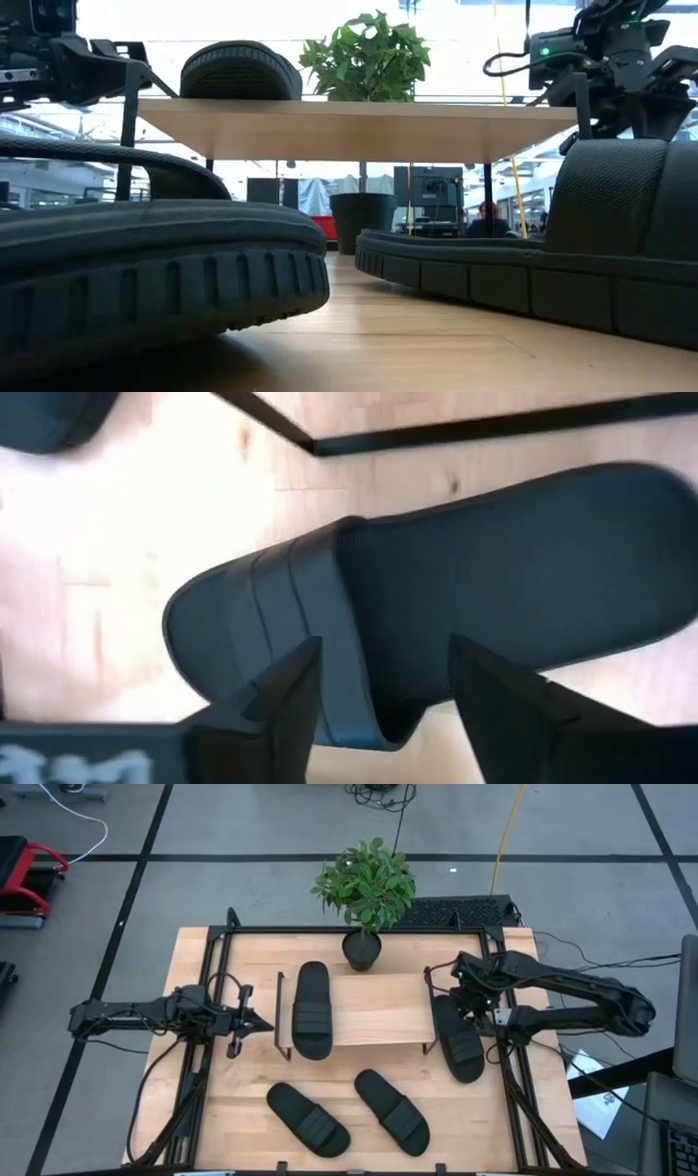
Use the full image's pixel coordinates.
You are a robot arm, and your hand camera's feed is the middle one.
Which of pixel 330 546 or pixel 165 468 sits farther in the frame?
pixel 165 468

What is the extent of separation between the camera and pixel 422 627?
165 millimetres

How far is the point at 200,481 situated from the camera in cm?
23.3

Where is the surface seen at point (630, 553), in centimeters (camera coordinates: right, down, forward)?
(12.2, -1.5, 15.2)

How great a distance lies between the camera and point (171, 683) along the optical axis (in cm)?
26.2

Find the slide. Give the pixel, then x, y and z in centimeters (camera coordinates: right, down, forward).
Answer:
(438,589), at (4.0, 0.0, 16.4)

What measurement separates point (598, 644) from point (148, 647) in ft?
0.937

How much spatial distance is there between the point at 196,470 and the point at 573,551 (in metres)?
0.225

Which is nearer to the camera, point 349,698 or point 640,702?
point 349,698

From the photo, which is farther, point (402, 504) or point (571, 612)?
point (402, 504)

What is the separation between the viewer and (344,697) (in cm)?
14.6

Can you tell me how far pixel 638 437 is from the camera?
157 mm

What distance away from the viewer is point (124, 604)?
26.7 centimetres

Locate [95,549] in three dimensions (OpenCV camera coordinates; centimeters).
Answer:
(-19.7, -3.0, 26.9)

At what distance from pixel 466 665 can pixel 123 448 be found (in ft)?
0.905

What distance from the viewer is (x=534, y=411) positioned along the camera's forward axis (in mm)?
168

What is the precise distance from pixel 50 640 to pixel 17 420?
17.4cm

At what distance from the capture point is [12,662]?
1.037 ft
